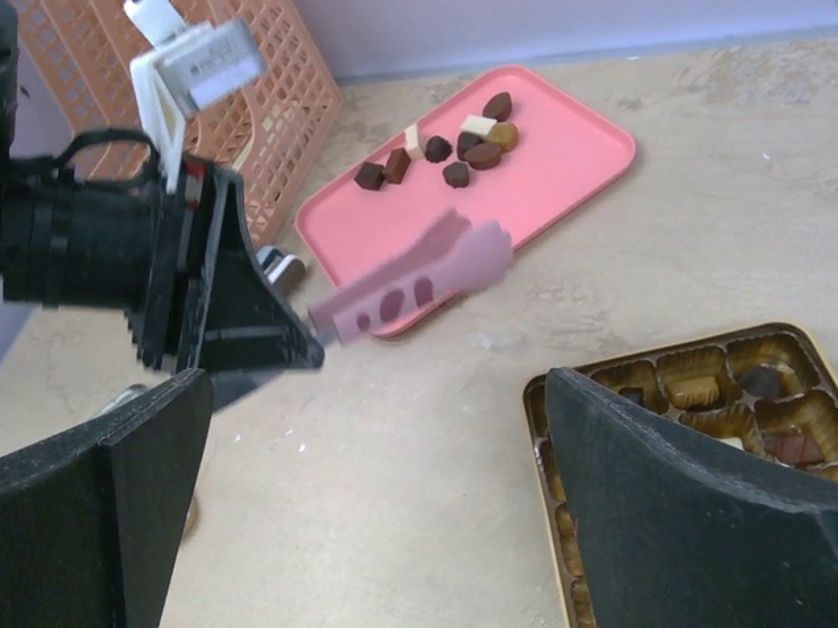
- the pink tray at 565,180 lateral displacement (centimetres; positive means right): 17
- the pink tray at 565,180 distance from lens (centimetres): 53
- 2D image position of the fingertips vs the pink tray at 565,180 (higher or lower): lower
